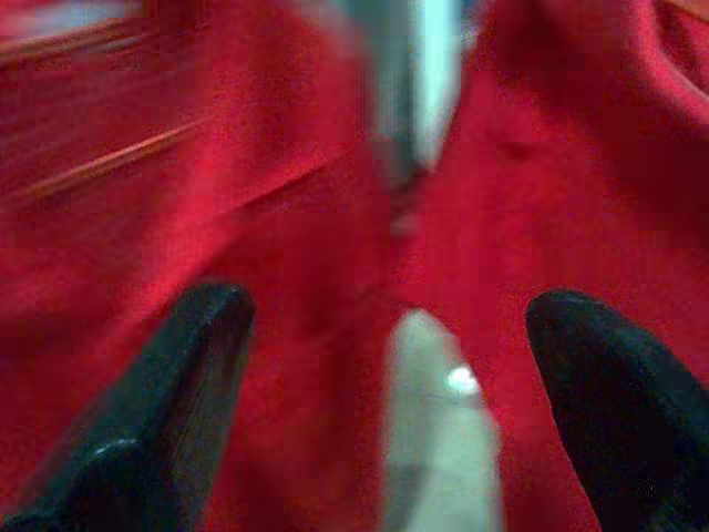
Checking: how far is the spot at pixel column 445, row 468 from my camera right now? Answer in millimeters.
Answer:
852 mm
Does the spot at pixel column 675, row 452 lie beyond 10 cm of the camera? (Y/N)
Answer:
N
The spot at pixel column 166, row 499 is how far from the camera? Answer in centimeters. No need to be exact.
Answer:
7 cm
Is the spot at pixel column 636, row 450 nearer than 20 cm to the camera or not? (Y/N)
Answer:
Y
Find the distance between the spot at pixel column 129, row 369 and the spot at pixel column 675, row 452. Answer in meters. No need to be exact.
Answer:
0.08 m
